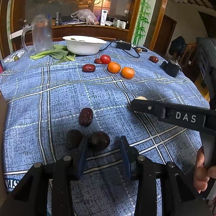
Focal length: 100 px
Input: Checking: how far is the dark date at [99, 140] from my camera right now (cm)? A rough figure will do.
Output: 11 centimetres
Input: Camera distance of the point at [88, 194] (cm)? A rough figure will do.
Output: 8 centimetres
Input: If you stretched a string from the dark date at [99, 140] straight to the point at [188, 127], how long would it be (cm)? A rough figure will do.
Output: 9 centimetres
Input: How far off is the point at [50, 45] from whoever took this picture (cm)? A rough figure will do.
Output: 29 centimetres
